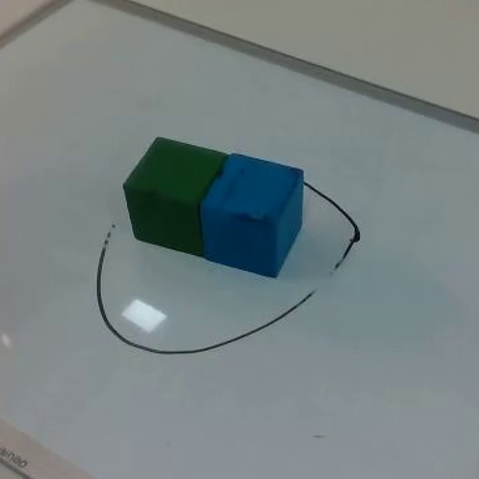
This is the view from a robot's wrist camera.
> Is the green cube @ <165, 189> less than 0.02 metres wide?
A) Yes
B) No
B)
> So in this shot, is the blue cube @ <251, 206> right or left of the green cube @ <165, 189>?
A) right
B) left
A)
